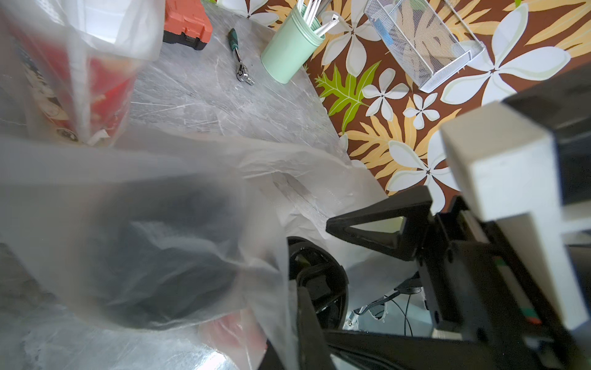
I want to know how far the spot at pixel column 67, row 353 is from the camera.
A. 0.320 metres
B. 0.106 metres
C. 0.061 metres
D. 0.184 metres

D.

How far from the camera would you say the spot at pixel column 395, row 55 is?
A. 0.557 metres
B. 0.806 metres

A.

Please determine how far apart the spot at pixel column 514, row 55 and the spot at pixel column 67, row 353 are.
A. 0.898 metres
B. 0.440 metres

A.

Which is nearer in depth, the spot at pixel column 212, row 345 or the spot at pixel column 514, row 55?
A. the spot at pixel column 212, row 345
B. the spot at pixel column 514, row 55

A.

